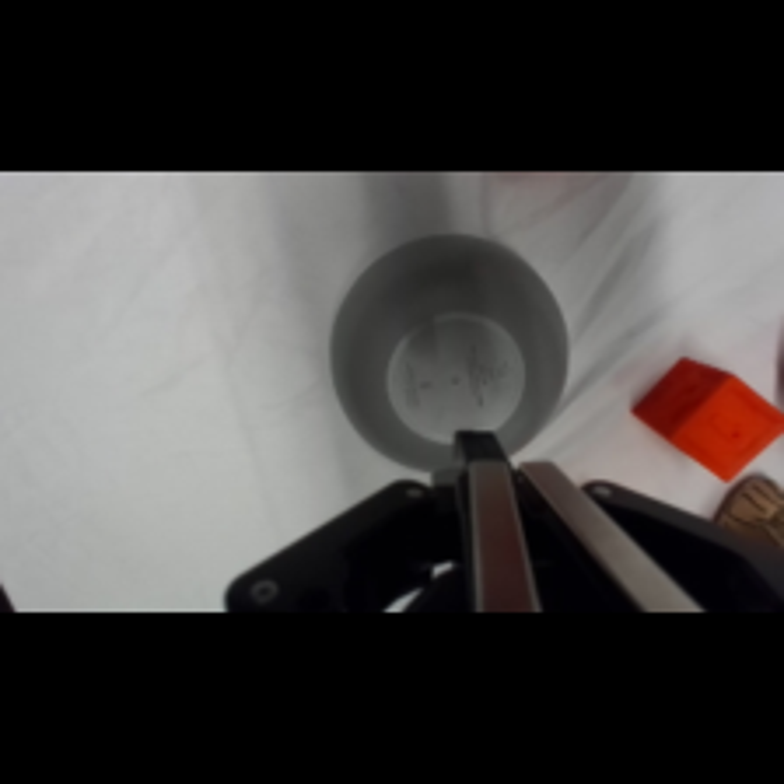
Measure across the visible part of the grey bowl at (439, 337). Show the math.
Real size: about 16.1 cm
Edge pixels: (332, 376), (565, 325)
Apparent size = sqrt((565 - 332)^2 + (376 - 325)^2) = 239 px
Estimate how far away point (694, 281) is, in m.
0.305
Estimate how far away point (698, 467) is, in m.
0.344
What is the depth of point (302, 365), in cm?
32.6
